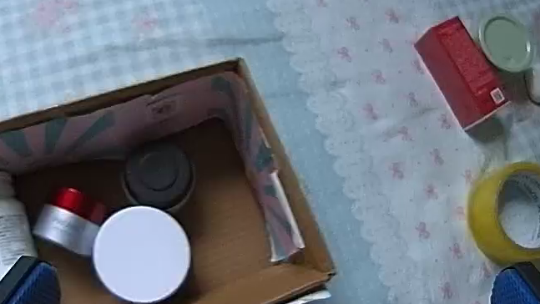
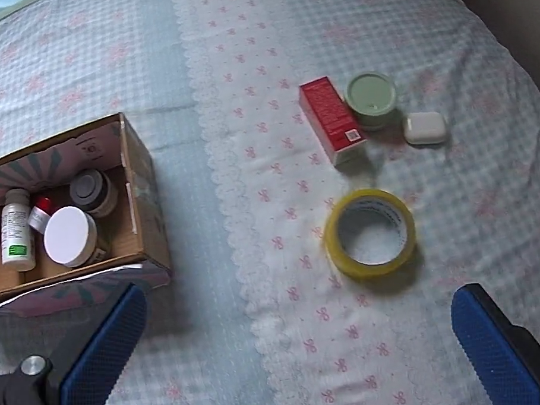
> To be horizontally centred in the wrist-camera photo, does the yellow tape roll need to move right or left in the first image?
Left.
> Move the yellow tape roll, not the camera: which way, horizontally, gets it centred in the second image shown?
Left.
